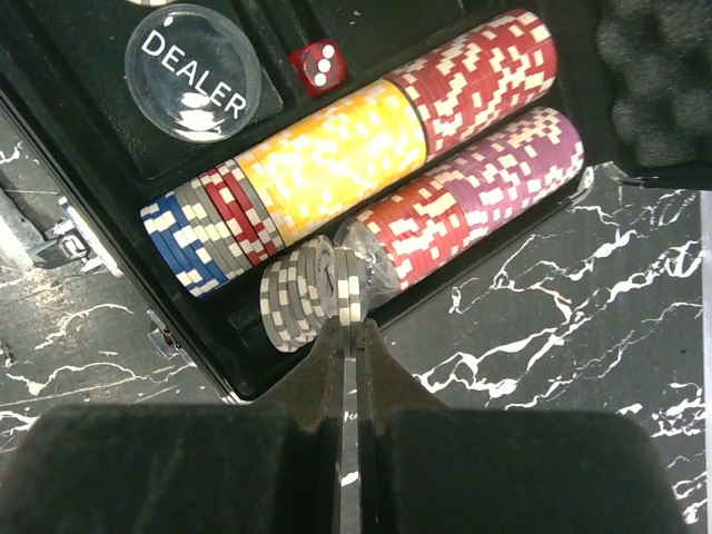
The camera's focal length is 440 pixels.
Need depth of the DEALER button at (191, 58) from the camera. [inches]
Looks like 6.5 in.
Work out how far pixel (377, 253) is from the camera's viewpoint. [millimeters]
Close to 178 mm.
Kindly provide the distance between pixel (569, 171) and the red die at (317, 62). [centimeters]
They're about 12.1 cm apart.
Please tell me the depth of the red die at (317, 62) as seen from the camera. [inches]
Roughly 6.7 in from the viewpoint.
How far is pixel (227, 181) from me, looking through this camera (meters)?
It's roughly 0.154 m from the lens.
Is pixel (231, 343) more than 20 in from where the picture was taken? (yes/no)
No
